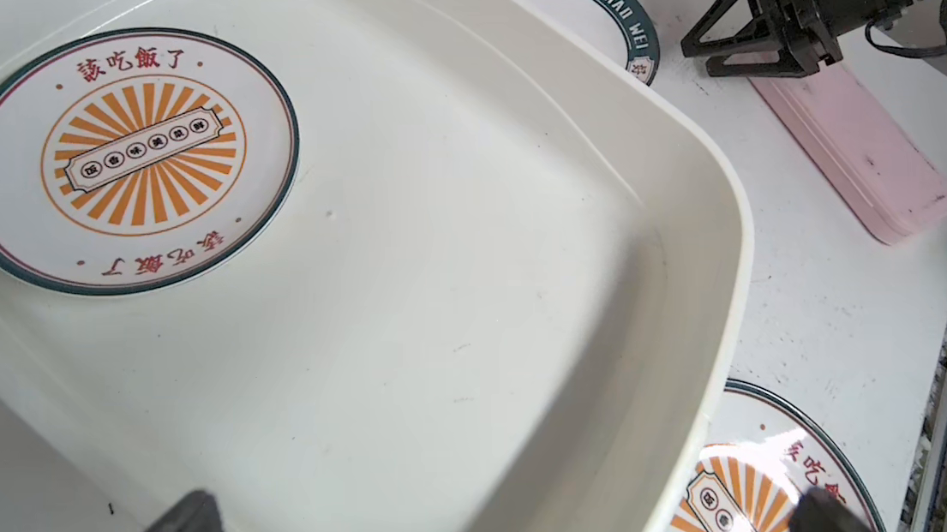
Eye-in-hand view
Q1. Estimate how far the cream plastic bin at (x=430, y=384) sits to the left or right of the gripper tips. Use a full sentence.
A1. The sideways correction needed to align the end effector with the cream plastic bin at (x=430, y=384) is 3.9 cm left.

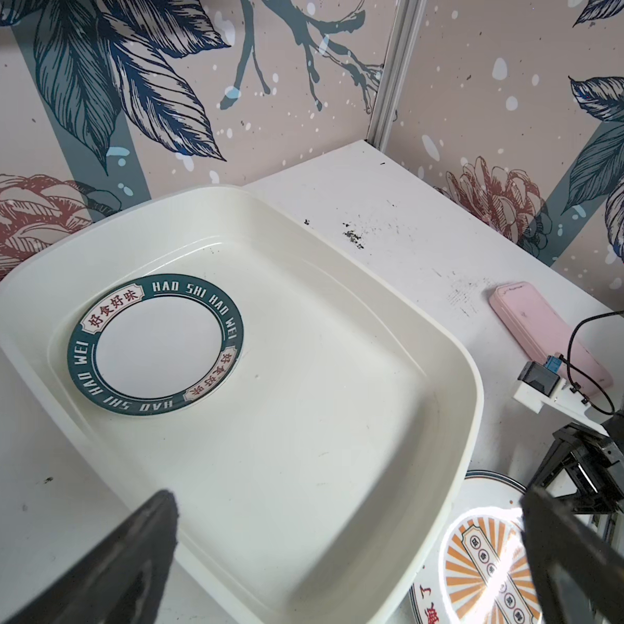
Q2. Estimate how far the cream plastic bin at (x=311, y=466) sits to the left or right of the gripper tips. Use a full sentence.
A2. The sideways correction needed to align the end effector with the cream plastic bin at (x=311, y=466) is 3.7 cm left.

